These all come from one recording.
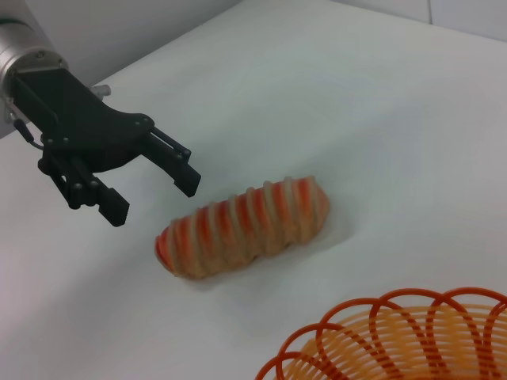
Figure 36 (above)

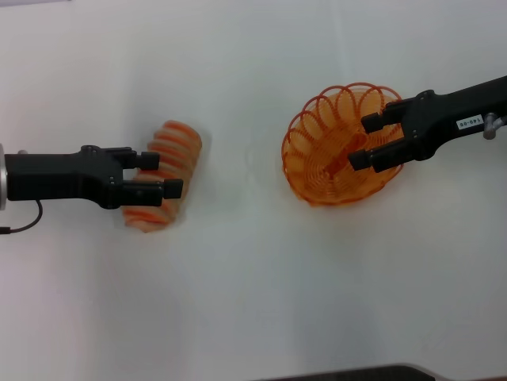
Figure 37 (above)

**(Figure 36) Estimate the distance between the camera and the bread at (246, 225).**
About 381 millimetres.

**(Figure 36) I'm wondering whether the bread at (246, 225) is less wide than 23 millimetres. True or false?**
False.

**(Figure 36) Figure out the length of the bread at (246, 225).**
About 143 millimetres.

